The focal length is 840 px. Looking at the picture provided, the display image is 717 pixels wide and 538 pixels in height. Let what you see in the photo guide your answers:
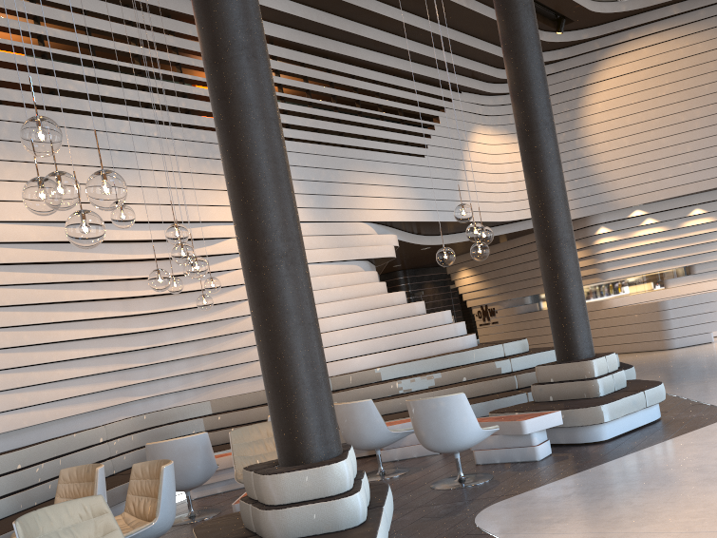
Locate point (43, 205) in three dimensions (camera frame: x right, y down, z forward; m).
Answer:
(-1.36, -0.27, 3.63)

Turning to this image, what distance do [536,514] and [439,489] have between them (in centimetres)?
144

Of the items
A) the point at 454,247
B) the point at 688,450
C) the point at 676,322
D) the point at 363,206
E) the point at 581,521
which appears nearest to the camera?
the point at 581,521

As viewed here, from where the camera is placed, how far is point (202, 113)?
9.79 meters

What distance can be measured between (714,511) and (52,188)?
3.90 metres

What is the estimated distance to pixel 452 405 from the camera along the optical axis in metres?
6.56

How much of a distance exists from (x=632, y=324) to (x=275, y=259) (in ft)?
42.5

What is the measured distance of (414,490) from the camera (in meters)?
6.80

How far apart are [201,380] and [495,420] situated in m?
3.72

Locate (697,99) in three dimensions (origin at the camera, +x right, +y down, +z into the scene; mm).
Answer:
(5941, -2937, 15316)

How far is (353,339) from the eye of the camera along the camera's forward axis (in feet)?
33.6

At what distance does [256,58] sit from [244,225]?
92cm

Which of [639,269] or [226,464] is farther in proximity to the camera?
[639,269]

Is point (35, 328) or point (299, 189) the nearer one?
point (35, 328)

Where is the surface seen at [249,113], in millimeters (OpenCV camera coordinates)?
(-600, -843, 4703)

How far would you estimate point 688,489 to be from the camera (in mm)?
5279

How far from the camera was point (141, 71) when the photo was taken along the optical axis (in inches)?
360

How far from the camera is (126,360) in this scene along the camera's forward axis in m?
8.83

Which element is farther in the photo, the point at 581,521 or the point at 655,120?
the point at 655,120

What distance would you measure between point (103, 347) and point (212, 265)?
1647mm

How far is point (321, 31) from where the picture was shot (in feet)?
38.2

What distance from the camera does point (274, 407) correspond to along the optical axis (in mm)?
4643

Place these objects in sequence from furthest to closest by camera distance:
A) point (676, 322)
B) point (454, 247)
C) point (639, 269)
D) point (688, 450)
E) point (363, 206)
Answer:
point (454, 247)
point (639, 269)
point (676, 322)
point (363, 206)
point (688, 450)
